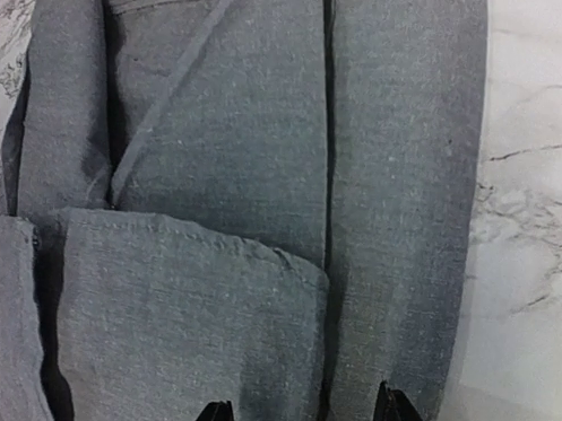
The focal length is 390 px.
farther target (the point at (321, 62), the point at (86, 12)): The point at (86, 12).
the point at (217, 31) range from camera: 127 mm.
the point at (70, 49) z-depth: 161 mm.
spatial distance the point at (352, 356) to the point at (379, 27): 103 mm.
the point at (352, 356) camera depth: 110 mm.
the point at (379, 27) z distance from camera: 113 mm.
